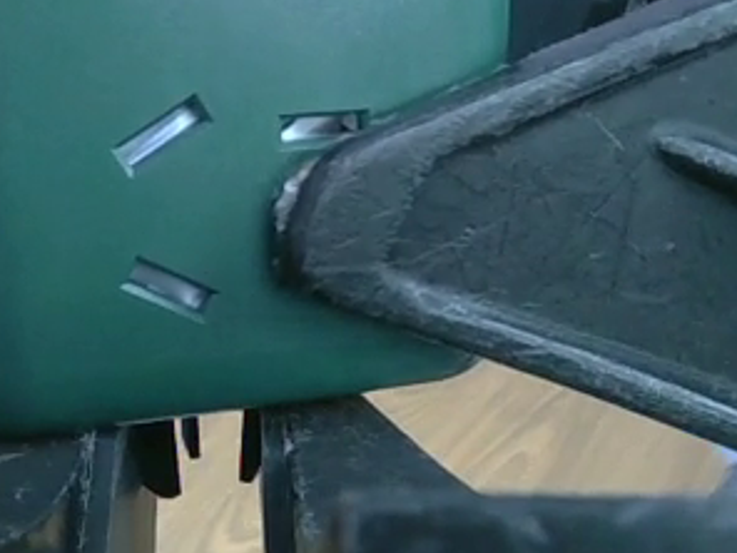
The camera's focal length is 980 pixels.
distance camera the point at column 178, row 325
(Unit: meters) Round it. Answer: 0.08 m.
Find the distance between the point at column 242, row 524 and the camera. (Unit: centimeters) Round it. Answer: 4 cm.
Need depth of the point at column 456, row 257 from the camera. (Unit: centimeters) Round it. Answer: 8 cm.
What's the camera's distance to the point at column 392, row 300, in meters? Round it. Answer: 0.08 m.
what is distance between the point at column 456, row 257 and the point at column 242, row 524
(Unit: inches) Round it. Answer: 2 in.
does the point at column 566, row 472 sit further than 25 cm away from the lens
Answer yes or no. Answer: Yes.
